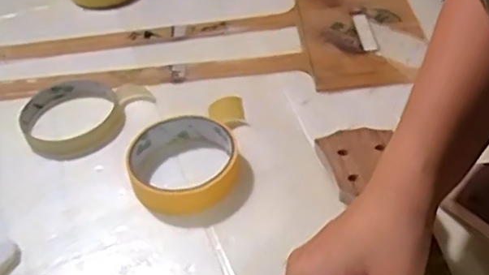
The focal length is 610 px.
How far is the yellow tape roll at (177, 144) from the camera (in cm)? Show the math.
Endpoints: (126, 163), (242, 163)
Physical span ≈ 9.4 cm
Span in pixels = 242 - 126 = 116 px
Depth = focal length × physical span / span in pixels = 610 × 9.4 / 116 = 49.4 cm
